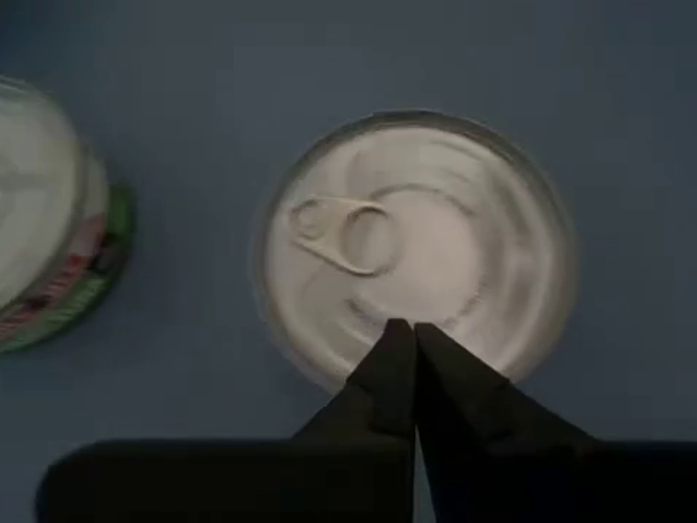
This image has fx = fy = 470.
(1) I need the actual distance from point column 600, row 339 to point column 501, row 179, not the on-screen one.
Solution: Approximately 6.6 centimetres.
(2) Point column 565, row 172 — depth?
Solution: I'd estimate 16.3 centimetres.
(3) the camera and point column 389, row 71 less than 12 centimetres apart? Return a boolean.
Solution: false
(4) Estimate depth: point column 318, row 25.
Solution: Its depth is about 18.8 centimetres.
(5) Which is closer: point column 600, row 339, point column 193, row 148?
Solution: Point column 600, row 339 is nearer.
(6) Need to know if point column 395, row 382 is further from the camera than point column 501, row 179. Return a boolean.
Solution: false
